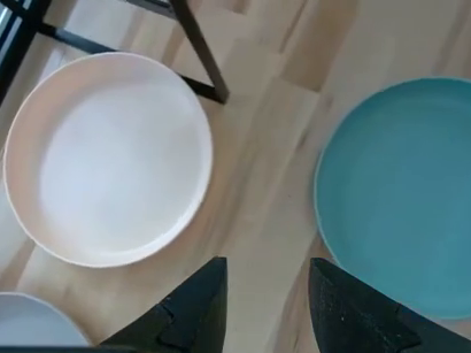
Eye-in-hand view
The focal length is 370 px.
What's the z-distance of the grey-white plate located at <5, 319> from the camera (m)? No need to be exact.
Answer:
Roughly 0.33 m from the viewpoint.
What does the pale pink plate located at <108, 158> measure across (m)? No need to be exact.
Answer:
Close to 0.19 m.
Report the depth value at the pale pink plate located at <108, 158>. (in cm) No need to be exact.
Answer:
Close to 34 cm.
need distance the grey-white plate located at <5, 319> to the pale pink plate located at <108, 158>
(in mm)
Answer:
Just about 170 mm.
